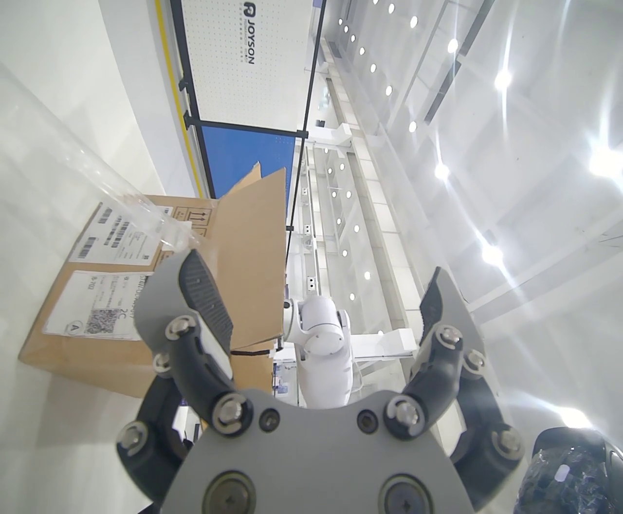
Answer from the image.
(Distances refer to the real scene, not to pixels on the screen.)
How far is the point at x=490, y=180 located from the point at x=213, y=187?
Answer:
428.5 centimetres.
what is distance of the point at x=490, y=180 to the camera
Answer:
380.0 centimetres.
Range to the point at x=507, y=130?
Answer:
346.4 centimetres.
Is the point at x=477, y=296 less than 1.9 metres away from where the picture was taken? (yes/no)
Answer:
No.
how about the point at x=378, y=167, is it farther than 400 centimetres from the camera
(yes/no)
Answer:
Yes.
